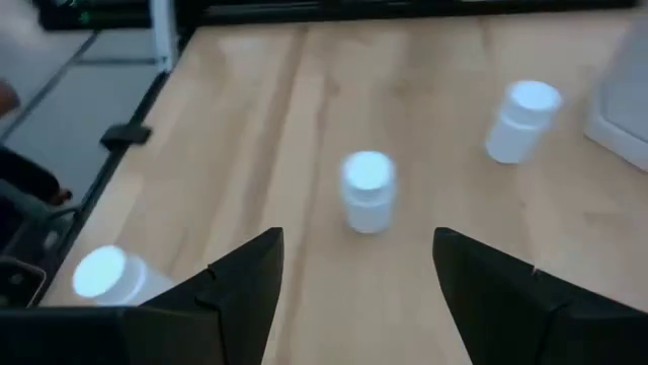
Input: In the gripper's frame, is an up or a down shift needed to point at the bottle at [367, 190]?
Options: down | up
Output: down
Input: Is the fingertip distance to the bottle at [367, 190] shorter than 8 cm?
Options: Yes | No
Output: No
